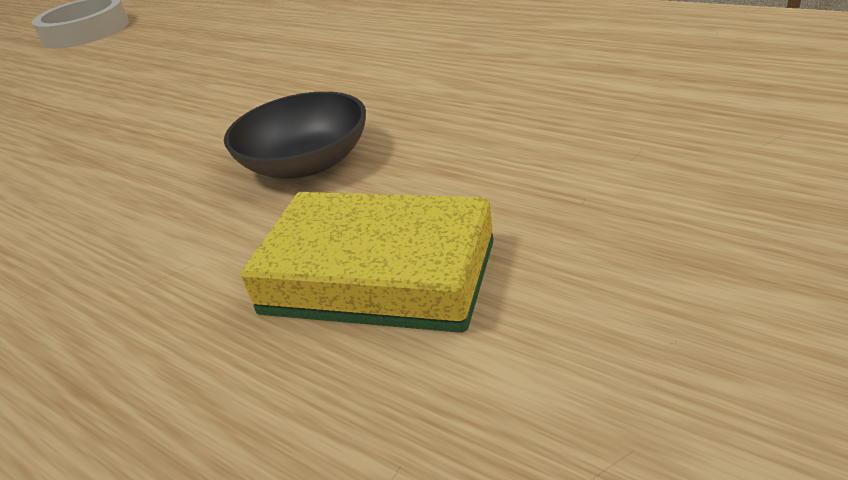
The camera's distance to the bowl seen at (297, 134) comes out to 45.4 cm.
The photo places the sponge seen at (374, 260) at a depth of 29.6 cm.
Out of pixel (428, 246) and pixel (267, 106), closest to the camera is pixel (428, 246).
A string stretched from the sponge seen at (374, 260) to the bowl seen at (297, 134) would measure 18.8 cm.
Between pixel (501, 216) and pixel (71, 189), the object deeper in the scene is pixel (71, 189).
From the lens, pixel (348, 204) is about 33.6 cm away.
